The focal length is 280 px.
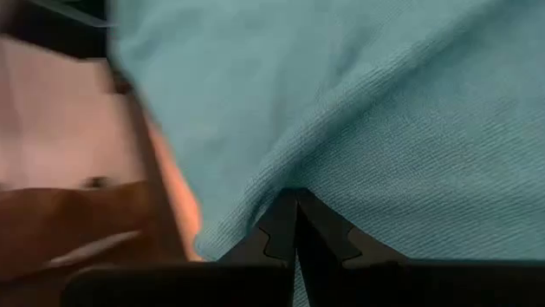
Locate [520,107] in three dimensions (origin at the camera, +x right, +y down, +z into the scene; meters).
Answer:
(0.076, -0.014, 0.085)

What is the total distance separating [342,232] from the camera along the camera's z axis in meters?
0.07

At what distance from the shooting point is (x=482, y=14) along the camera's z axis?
0.09 meters

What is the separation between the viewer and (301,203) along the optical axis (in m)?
0.09

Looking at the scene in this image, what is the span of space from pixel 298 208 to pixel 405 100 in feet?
0.17

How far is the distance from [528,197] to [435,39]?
54 mm

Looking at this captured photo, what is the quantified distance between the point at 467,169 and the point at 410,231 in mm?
26

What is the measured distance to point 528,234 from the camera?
0.08 metres

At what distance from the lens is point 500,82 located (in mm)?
89

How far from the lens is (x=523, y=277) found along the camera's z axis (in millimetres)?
35

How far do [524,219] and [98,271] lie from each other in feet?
0.34

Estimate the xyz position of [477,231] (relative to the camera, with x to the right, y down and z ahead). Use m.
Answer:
(0.062, 0.024, 0.085)

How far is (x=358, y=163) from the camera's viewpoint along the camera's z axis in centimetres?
10.1

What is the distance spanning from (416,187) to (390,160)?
0.01 meters

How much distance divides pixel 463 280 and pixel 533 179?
68 mm

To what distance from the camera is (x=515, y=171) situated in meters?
0.08

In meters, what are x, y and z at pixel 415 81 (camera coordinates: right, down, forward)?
(0.049, -0.024, 0.096)

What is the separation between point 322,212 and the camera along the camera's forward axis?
8.3 centimetres
